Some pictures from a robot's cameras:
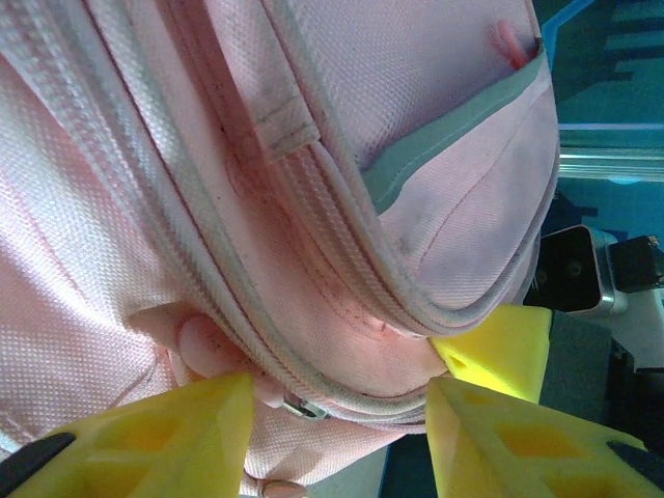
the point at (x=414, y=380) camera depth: 12 cm
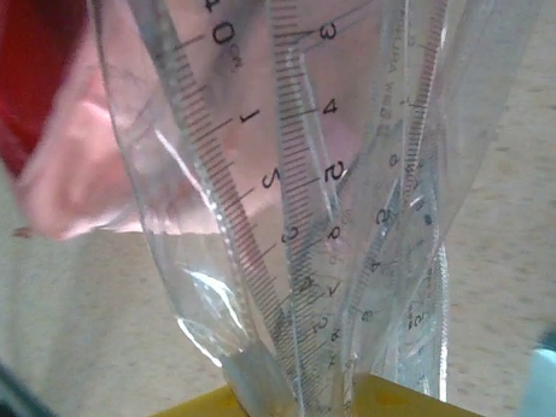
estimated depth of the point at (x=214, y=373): 33 cm
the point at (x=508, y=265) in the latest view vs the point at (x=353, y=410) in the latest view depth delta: 13 cm
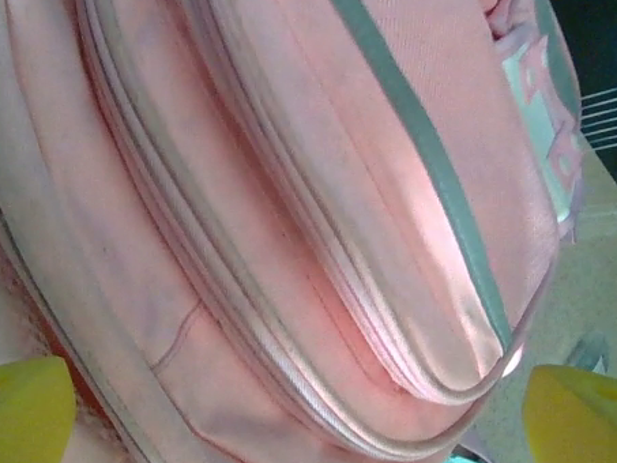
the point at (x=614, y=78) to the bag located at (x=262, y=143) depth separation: 45 cm
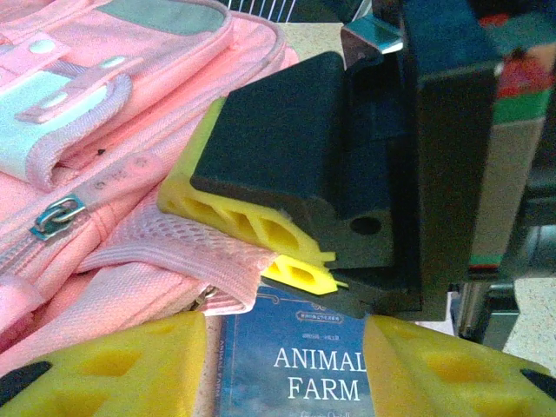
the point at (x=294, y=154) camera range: 7 cm
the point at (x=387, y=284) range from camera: 8 cm
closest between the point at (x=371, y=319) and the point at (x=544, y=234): the point at (x=544, y=234)
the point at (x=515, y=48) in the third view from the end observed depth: 19 cm
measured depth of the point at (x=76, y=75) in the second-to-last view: 14 cm
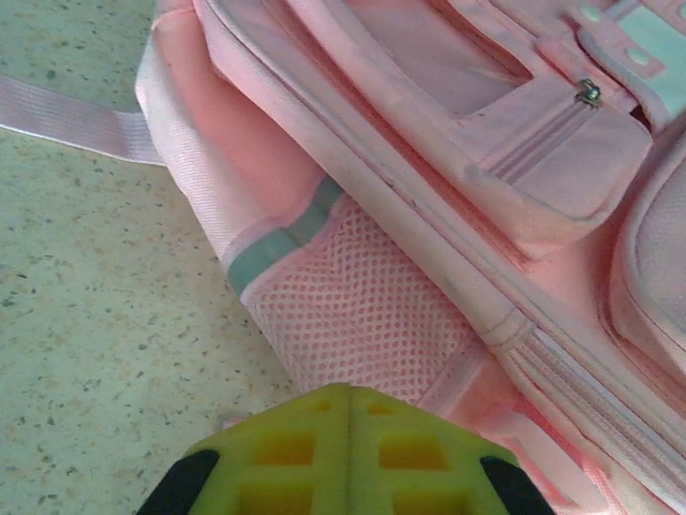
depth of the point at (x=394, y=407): 8 cm
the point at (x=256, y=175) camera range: 14 cm
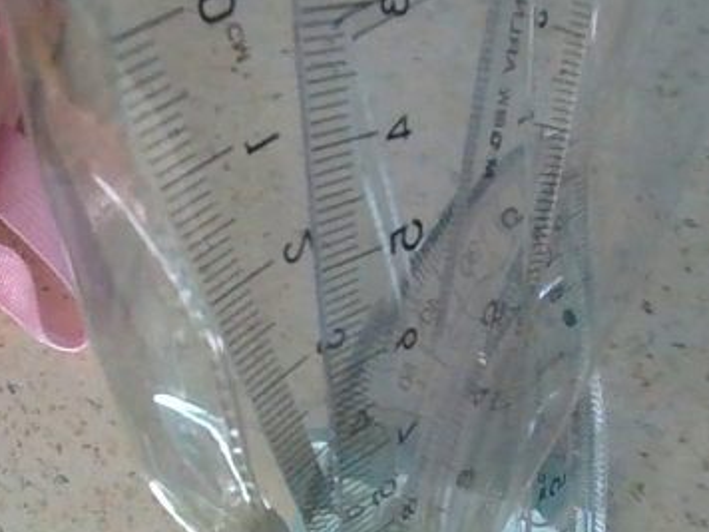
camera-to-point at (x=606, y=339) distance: 19 cm
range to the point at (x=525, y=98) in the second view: 19 cm
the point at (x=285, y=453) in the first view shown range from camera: 12 cm
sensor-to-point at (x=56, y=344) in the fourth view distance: 7 cm
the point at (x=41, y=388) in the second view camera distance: 50 cm
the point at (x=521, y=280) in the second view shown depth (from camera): 20 cm
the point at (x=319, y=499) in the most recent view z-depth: 9 cm
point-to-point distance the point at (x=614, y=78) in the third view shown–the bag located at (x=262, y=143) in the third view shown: 60 cm
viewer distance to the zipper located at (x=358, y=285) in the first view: 10 cm
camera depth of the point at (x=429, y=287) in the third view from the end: 7 cm
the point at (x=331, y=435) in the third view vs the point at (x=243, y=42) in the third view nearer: the point at (x=243, y=42) in the third view
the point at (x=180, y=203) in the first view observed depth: 7 cm
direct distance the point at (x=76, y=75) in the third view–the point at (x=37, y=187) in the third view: 3 cm
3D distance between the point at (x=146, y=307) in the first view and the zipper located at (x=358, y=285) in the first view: 5 cm
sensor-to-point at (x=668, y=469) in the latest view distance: 19 cm
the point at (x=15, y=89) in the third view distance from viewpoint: 13 cm
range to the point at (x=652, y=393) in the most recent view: 19 cm
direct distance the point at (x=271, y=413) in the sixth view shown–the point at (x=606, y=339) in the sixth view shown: 12 cm
